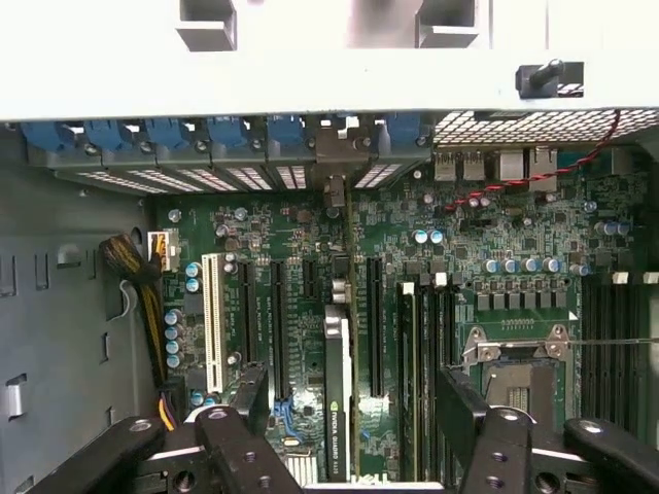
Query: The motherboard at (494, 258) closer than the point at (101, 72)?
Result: no
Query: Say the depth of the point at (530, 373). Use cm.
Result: about 26.7 centimeters
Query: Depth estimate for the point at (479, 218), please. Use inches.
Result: about 10.4 inches
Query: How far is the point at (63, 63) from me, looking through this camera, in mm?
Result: about 106 millimeters
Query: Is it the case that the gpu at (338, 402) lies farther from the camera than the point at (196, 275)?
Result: no
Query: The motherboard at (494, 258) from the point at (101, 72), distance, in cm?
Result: about 23.9 centimeters
